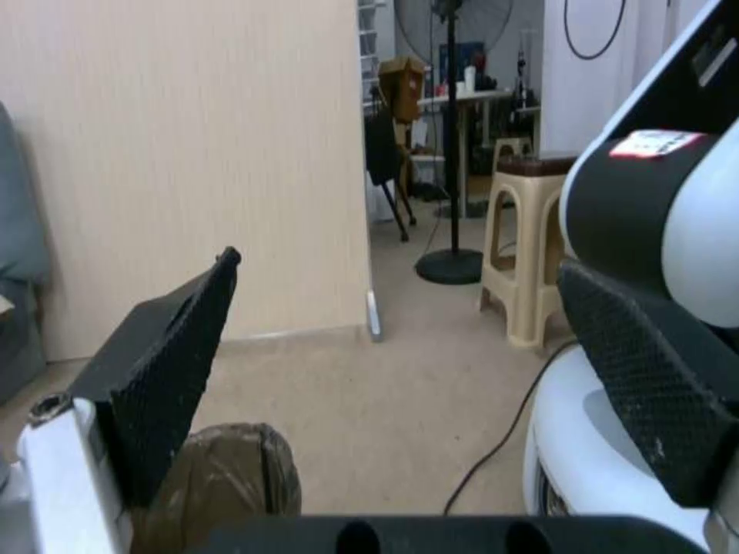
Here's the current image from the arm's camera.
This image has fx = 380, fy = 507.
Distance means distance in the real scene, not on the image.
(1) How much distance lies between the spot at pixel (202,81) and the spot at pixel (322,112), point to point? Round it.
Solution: 39cm.
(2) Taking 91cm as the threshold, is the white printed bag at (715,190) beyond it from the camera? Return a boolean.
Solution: This image doesn't seem to have a white printed bag in it.
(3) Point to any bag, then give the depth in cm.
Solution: (222,478), 51cm
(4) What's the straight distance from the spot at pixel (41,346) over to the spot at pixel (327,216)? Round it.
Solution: 105cm.
